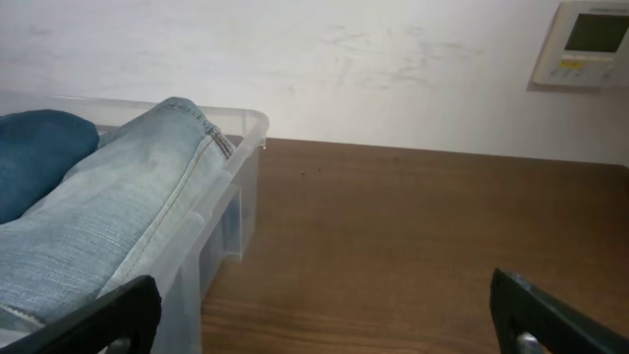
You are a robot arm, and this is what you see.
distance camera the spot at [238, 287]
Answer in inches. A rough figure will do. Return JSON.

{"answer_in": 12}

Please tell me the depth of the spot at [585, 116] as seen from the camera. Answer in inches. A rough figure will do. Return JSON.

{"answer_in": 22}

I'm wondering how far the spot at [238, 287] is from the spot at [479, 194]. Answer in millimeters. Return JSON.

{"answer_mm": 380}

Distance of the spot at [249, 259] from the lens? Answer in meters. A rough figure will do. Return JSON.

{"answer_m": 0.35}

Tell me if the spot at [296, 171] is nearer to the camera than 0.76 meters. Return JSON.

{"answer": true}

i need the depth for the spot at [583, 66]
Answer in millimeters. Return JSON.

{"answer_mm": 518}

